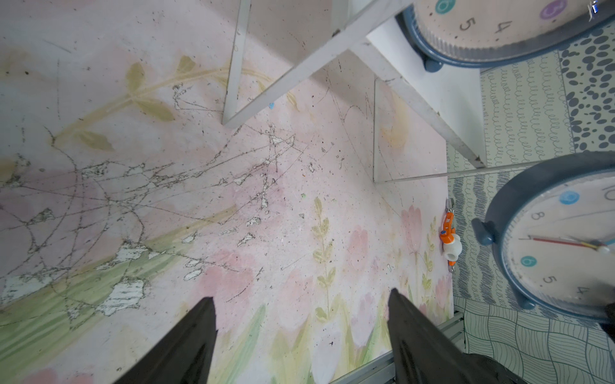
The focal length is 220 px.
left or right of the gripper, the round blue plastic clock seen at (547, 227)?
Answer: right
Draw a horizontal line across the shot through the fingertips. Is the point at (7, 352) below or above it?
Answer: below
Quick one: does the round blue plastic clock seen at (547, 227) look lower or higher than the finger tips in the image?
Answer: higher
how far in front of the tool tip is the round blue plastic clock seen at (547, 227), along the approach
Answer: ~3.1 in
